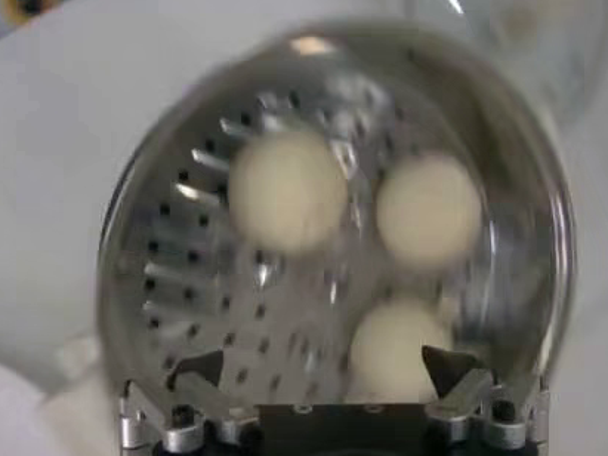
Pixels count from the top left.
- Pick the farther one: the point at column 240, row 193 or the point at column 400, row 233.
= point at column 400, row 233
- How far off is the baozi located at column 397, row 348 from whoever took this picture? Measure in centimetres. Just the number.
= 32.0
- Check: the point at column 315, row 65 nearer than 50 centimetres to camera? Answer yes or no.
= Yes
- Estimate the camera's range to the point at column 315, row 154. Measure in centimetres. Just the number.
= 28.9
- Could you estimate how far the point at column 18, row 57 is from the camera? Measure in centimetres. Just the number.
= 39.1
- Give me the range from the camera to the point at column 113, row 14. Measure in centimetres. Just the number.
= 41.2
